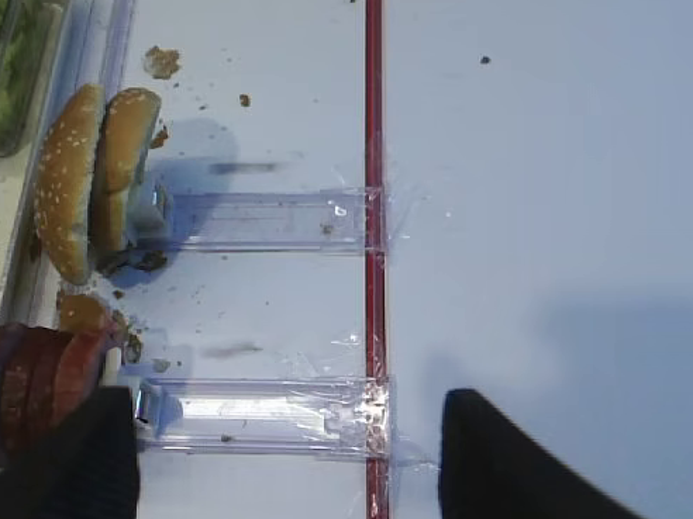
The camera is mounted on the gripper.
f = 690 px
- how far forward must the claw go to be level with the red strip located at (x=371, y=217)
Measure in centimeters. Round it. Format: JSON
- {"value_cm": 26}
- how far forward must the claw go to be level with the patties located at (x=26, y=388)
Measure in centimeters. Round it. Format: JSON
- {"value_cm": 16}
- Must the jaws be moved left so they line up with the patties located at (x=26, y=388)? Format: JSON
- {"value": true}
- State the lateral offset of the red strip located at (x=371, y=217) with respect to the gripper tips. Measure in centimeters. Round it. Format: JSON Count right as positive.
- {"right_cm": 5}
